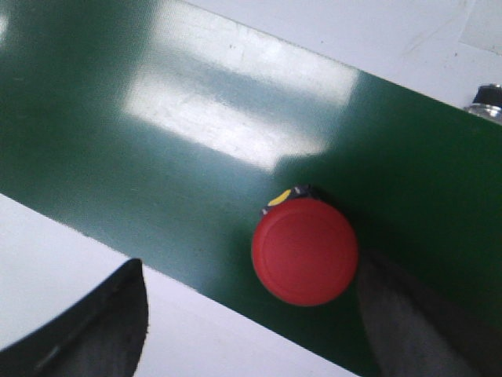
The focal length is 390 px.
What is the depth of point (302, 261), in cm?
14.1
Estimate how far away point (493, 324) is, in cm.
19.7
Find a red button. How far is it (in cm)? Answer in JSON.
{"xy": [303, 241], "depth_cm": 14.2}
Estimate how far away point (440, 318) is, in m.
0.077
